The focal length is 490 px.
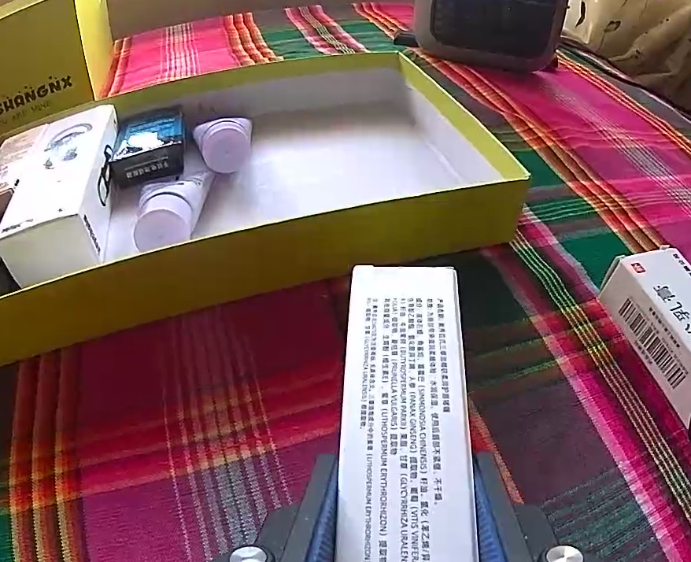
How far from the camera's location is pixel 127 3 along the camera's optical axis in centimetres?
50.4

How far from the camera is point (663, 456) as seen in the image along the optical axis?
5.10 inches

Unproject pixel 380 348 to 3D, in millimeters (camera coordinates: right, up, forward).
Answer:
(9, -18, 127)

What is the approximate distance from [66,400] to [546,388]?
168 millimetres

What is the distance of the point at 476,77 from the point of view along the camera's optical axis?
334 mm

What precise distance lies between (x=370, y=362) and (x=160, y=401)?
7.4 centimetres

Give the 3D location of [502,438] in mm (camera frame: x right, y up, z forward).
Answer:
(48, -48, 138)

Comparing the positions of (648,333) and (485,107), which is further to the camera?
(485,107)

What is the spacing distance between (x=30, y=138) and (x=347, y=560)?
253 millimetres

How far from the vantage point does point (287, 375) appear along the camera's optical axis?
155 mm

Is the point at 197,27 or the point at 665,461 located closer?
the point at 665,461

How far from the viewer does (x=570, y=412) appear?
5.64 inches

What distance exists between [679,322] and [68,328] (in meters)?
0.213

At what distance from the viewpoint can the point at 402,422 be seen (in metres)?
0.111

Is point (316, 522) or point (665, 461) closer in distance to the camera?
point (316, 522)

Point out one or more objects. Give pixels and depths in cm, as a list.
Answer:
- yellow tray (223, 268): 16.1 cm

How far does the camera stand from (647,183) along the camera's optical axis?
0.248m

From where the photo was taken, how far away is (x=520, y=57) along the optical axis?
33.7 cm
